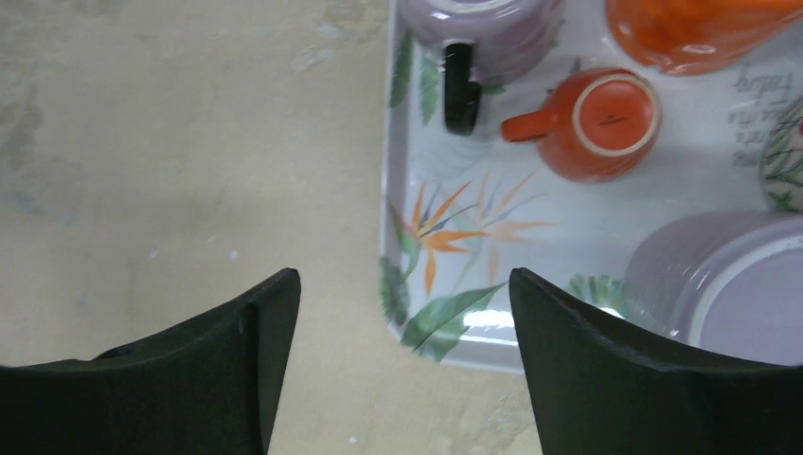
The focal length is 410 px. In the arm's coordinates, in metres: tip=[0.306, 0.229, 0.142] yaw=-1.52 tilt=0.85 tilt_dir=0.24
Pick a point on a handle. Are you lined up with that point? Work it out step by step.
Handle: at (461, 90)
Where the gripper would land if lowered vertically: (447, 244)
Gap right in the picture ≈ 0.015 m
Gap up in the picture ≈ 0.081 m
Picture right, in the arm's axes = (cos(yaw), sin(yaw)) = (cos(-1.52), sin(-1.52)) = (0.051, -0.999)
Picture up, in the arm's axes = (-sin(yaw), cos(yaw)) = (0.999, 0.051)
Move = gap right × picture right + gap up × picture up = 0.015 × (0.051, -0.999) + 0.081 × (0.999, 0.051) = (0.082, -0.011) m
New position = tip + move = (0.306, 0.229) + (0.082, -0.011) = (0.388, 0.218) m
Distance to move = √(0.082² + (-0.011)²) = 0.083 m
Lined up (within 0.02 m)? 0.083 ≥ 0.02, so no
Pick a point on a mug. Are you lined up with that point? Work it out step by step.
Mug: at (595, 125)
Where the gripper would land if lowered vertically: (447, 244)
Gap right in the picture ≈ 0.078 m
Gap up in the picture ≈ 0.064 m
Picture right, in the arm's axes = (cos(yaw), sin(yaw)) = (cos(-1.52), sin(-1.52)) = (0.051, -0.999)
Picture up, in the arm's axes = (-sin(yaw), cos(yaw)) = (0.999, 0.051)
Move = gap right × picture right + gap up × picture up = 0.078 × (0.051, -0.999) + 0.064 × (0.999, 0.051) = (0.068, -0.075) m
New position = tip + move = (0.306, 0.229) + (0.068, -0.075) = (0.374, 0.154) m
Distance to move = √(0.068² + (-0.075)²) = 0.101 m
Lined up (within 0.02 m)? 0.101 ≥ 0.02, so no
